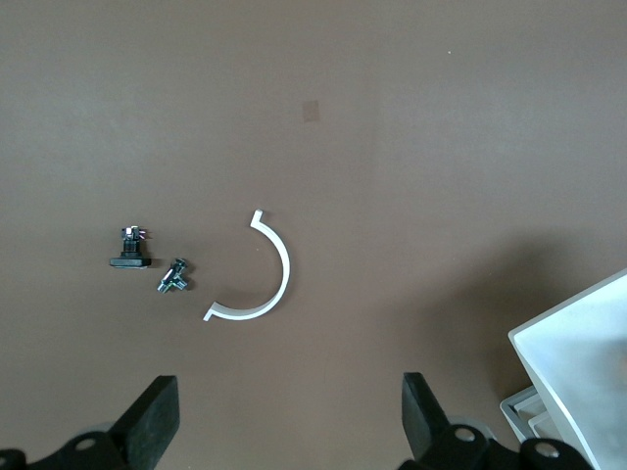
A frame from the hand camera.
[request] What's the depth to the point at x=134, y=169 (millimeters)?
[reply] 576
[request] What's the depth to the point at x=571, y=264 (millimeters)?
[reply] 591
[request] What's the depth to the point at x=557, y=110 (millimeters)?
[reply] 553
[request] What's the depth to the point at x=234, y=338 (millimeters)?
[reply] 620
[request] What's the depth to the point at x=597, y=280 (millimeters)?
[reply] 595
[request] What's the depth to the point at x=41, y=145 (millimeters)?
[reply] 571
